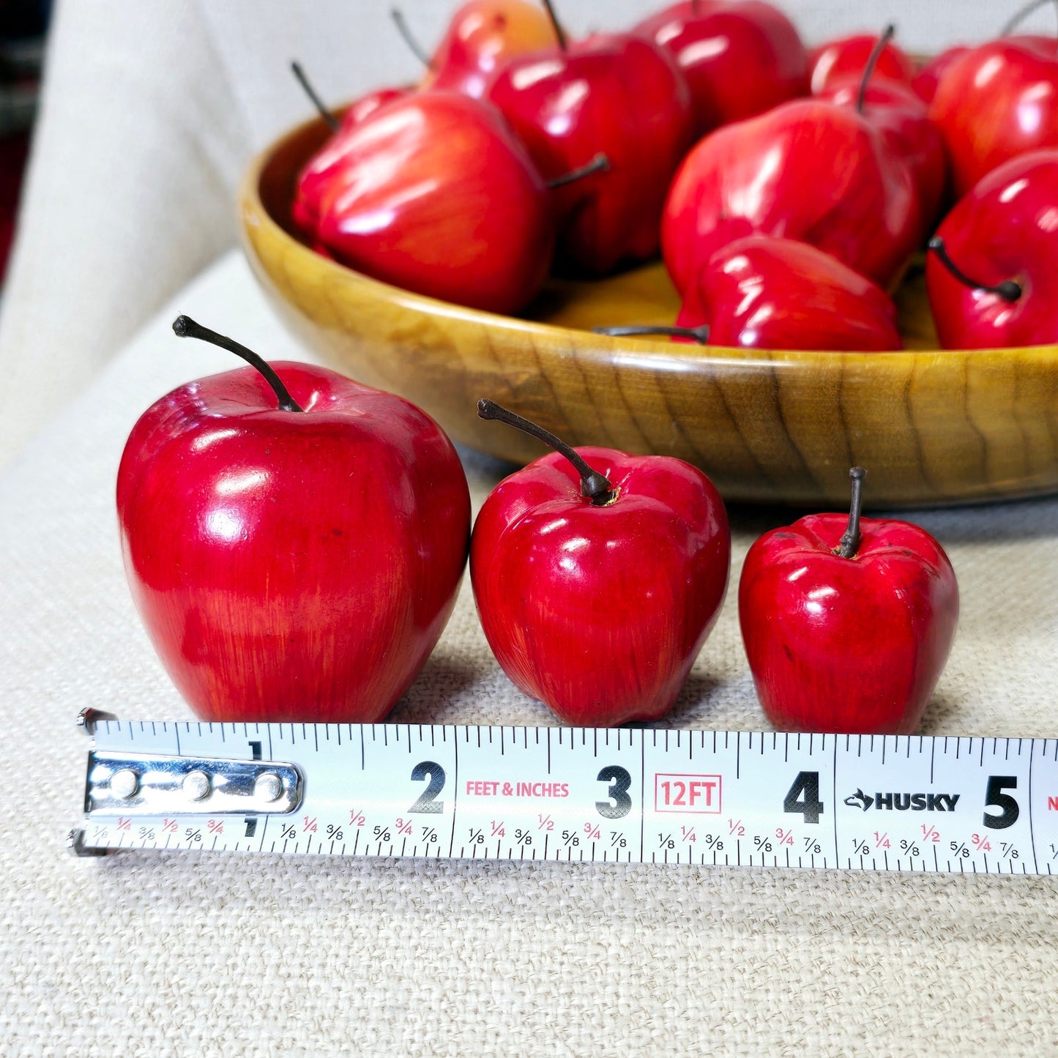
Query: Going by depth from the camera, is the apple stem at x=586, y=473 the nearer one relative to the spot at pixel x=1025, y=520? (yes/no)
Result: yes
Query: How much is the distance from the artificial apple at x=289, y=539 to the apple stem at x=586, y=473 in cm?
Result: 4.3 cm
Query: does the camera sit more than 30 cm from the artificial apple at x=289, y=539
(yes/no)
Result: no
Query: Estimate the camera's range to the spot at pixel x=792, y=703. [cm]
Result: 25.0 cm
